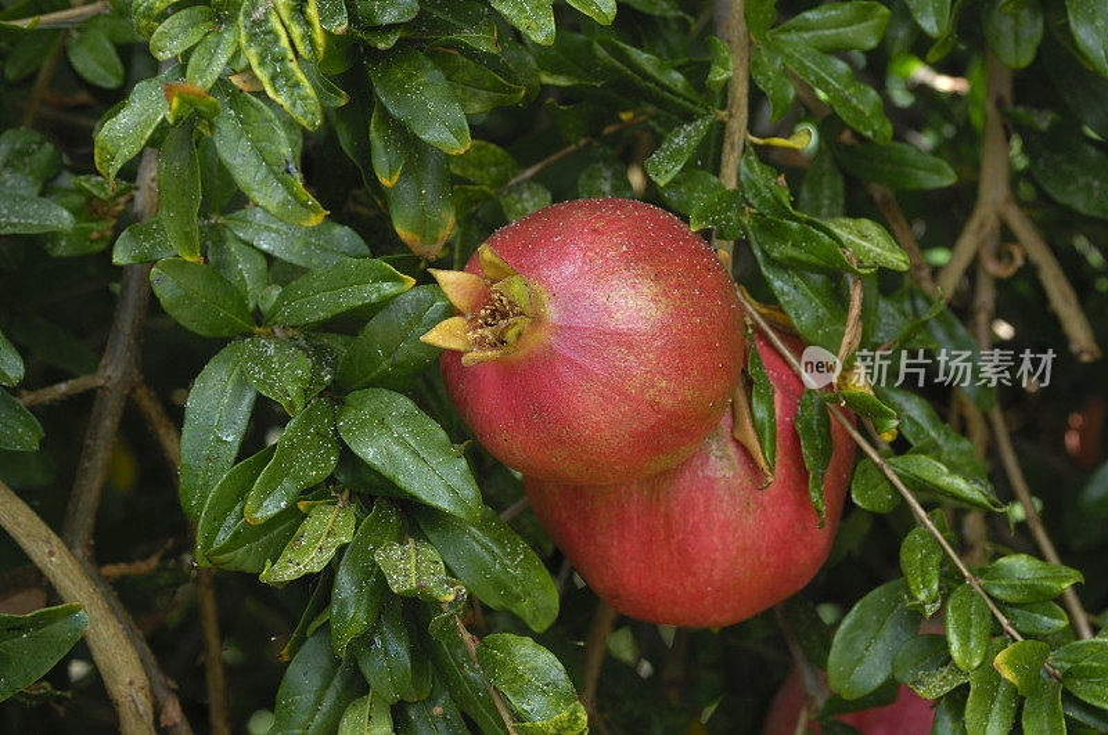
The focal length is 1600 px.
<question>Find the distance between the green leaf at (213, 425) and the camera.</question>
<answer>40.9 cm</answer>
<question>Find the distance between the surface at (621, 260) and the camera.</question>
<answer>40.6 cm</answer>
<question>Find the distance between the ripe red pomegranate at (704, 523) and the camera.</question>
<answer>44.9 cm</answer>
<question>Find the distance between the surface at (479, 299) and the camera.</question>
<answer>40.1 cm</answer>
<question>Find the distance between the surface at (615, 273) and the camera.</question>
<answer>40.4 cm</answer>
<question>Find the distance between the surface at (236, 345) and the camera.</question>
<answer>41.9 cm</answer>
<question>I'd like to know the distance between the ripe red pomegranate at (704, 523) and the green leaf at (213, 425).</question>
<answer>13.8 cm</answer>
